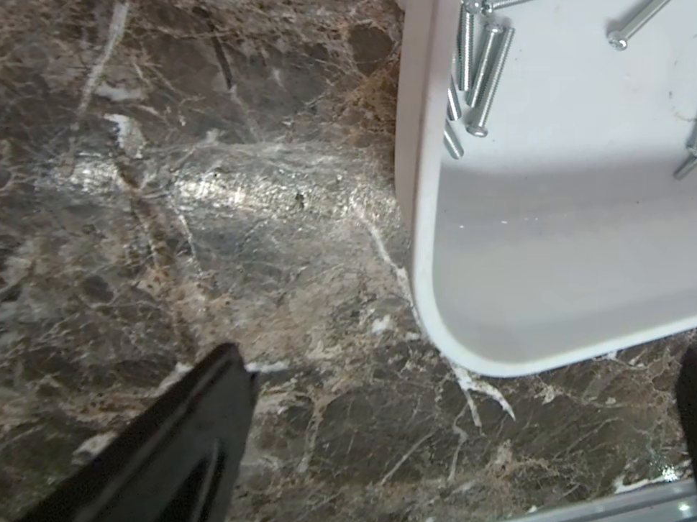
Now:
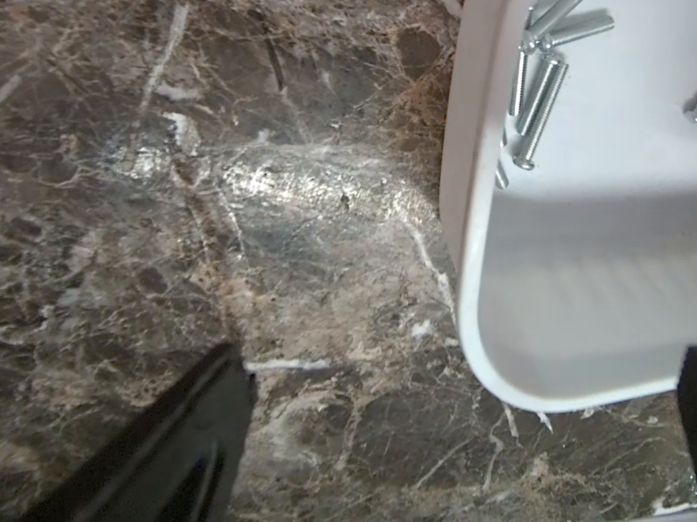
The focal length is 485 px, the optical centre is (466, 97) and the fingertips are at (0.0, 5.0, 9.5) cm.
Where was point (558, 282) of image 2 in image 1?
[517, 252]
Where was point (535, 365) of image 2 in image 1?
[497, 334]
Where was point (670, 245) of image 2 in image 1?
[628, 212]
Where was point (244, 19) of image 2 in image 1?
[189, 16]
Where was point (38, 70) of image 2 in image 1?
out of view
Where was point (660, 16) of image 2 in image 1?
out of view
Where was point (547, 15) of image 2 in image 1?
out of view
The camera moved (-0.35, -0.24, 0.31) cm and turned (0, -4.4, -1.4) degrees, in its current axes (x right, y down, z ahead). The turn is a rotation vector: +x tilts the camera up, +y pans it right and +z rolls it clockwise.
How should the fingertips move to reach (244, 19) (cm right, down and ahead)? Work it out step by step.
Same point in image 1: (189, 16)
Lens distortion: small
Corrected for the turn = (189, 16) rotated by (0, 4.4, 1.4) degrees = (238, 13)
Disparity in x = 238 - 244 = -6 px, too small to triangulate
Depth by eye ≈ 15.4 cm
Right of the camera ≈ -7.0 cm
Down from the camera ≈ -2.3 cm
Offset = (right, down, depth) - fingertips = (-7.0, -2.3, 15.4) - (0.0, 5.0, 9.5) = (-7.0, -7.3, 5.9) cm
If I closed now, would that point be between the fingertips? no
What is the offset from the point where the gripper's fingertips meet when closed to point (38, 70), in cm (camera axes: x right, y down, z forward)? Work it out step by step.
Same point in image 1: out of view, so can't triangulate
Depth by eye ≈ 14.0 cm
Right of the camera = (x - centre x) · depth / focal length = (38 - 466) · 14.0 / 485 = -12.4 cm
Down from the camera = (y - centre y) · depth / focal length = (70 - 97) · 14.0 / 485 = -0.8 cm
Offset = (right, down, depth) - fingertips = (-12.4, -0.8, 14.0) - (0.0, 5.0, 9.5) = (-12.4, -5.8, 4.5) cm
If I closed now, would that point be between the fingertips? no
